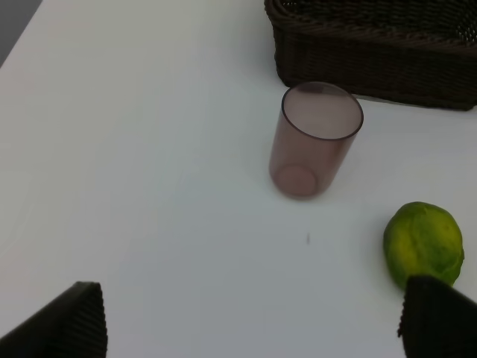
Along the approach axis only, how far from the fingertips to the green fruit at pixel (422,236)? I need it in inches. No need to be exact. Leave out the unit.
8

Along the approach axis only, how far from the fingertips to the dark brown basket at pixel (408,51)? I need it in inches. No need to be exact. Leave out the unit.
15

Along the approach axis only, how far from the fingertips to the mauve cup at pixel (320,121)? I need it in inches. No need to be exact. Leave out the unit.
11

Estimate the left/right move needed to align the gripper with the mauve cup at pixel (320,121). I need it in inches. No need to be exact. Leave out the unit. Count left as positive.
-3

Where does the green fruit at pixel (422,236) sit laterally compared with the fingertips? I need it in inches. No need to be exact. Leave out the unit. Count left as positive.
-6

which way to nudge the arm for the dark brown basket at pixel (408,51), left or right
right

